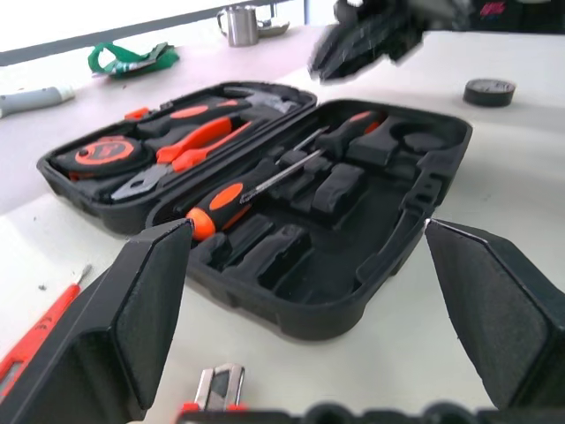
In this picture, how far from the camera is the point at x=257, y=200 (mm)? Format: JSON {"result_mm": 235}
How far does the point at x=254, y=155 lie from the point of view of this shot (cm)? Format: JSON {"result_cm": 27.2}
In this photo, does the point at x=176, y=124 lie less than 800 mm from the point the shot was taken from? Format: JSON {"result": true}
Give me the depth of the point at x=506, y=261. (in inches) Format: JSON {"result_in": 2.8}
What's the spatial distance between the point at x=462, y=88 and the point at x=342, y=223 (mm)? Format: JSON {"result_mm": 328}
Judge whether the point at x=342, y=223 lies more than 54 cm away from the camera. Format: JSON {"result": false}
